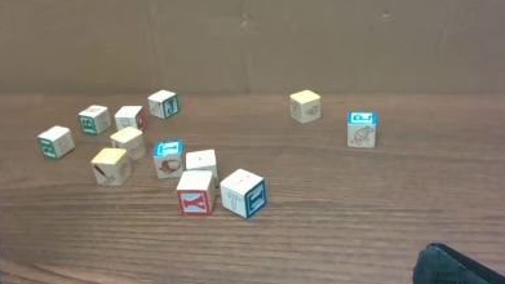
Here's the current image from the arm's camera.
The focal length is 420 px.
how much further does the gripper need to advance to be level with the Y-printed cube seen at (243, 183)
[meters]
Around 0.252 m forward.
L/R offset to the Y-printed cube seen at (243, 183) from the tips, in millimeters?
Roughly 24 mm right for the Y-printed cube seen at (243, 183).
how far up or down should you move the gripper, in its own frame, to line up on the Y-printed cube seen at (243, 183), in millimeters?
The up/down move of the end effector in its own frame that lines it up with the Y-printed cube seen at (243, 183) is 152 mm down.
